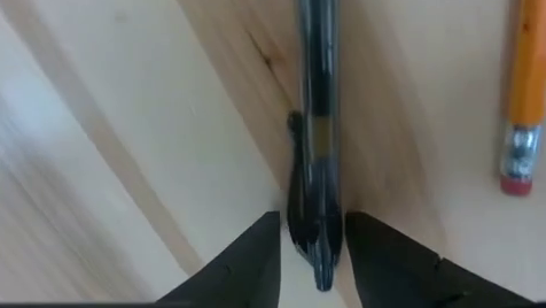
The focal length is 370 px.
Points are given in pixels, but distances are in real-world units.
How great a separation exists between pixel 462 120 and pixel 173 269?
8.7 cm

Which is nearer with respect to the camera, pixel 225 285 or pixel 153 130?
pixel 225 285

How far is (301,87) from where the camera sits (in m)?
0.085

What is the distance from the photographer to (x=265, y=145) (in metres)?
0.092

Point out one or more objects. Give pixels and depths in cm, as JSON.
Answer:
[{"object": "pen", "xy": [316, 123], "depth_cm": 8.6}, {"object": "orange pencil", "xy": [533, 66], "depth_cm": 7.8}]

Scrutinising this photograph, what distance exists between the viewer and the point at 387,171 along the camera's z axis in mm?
91

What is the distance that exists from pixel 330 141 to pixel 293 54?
2.2cm

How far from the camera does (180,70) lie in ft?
0.287

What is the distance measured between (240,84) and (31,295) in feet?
0.318

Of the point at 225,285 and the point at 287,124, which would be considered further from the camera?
the point at 287,124

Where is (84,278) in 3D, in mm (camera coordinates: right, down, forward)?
(-57, 38, 114)

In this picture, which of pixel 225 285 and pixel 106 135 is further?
pixel 106 135

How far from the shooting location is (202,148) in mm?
94

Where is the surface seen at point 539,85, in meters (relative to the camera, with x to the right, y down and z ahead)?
(0.057, -0.015, 0.079)

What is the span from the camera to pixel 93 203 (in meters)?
0.103

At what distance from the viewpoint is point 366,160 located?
9.1cm

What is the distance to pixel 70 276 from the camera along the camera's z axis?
0.373 ft

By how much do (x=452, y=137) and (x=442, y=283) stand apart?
1.46 inches
